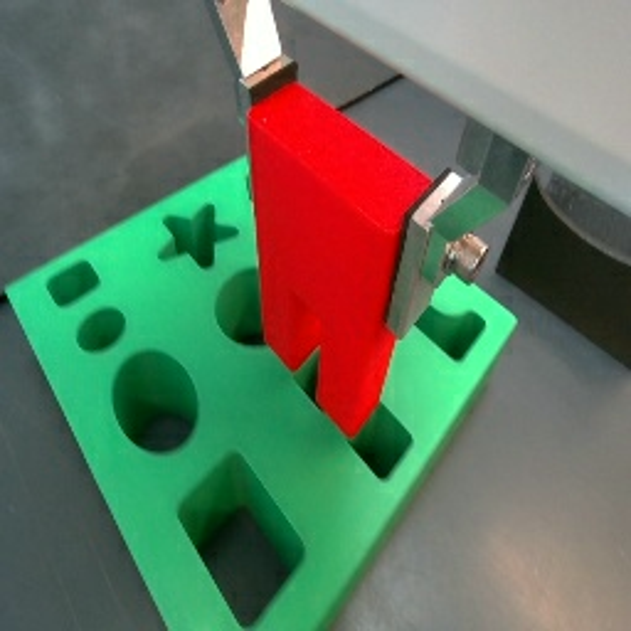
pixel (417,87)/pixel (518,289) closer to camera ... Pixel (518,289)
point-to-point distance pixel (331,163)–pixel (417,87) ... 50.0 cm
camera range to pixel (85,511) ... 21.4 cm
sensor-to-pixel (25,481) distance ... 22.1 cm
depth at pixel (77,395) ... 19.6 cm
